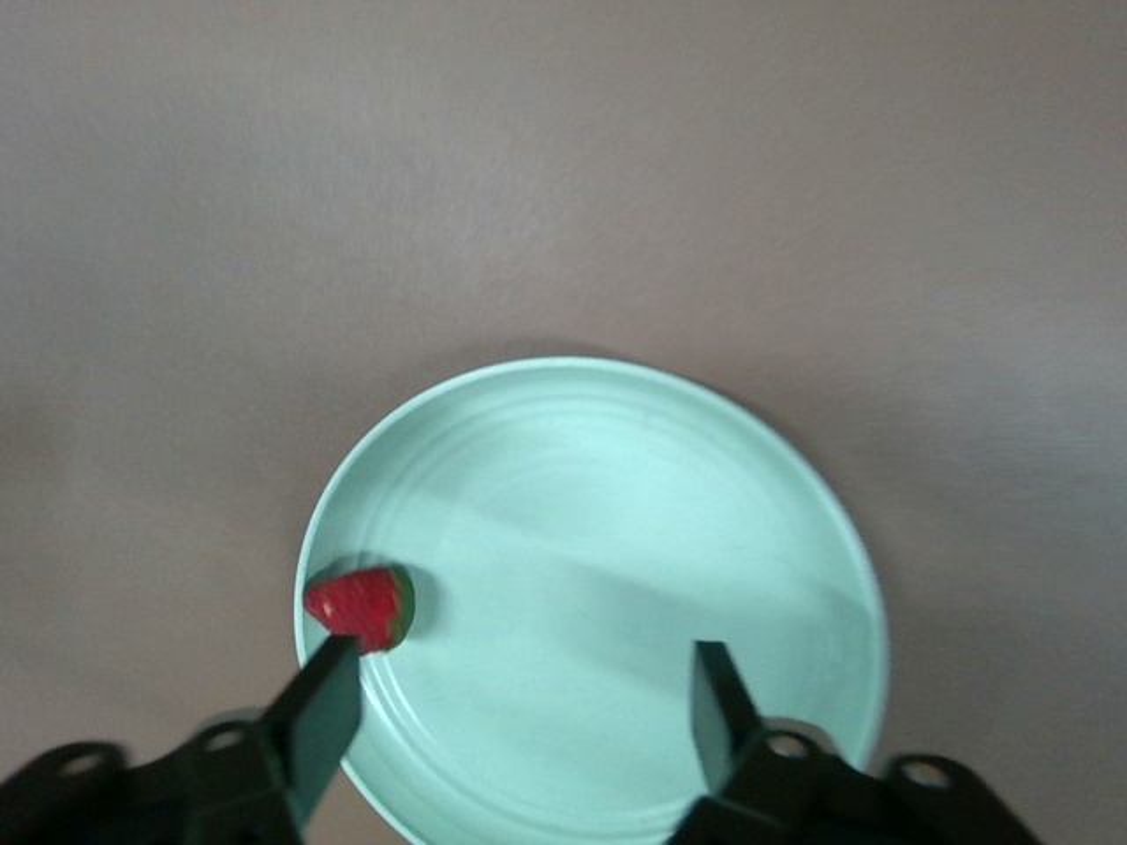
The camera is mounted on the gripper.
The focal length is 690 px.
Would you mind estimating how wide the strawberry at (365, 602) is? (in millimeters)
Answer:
33
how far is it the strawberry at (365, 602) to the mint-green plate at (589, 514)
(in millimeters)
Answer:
85
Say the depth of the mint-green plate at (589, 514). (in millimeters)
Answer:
240
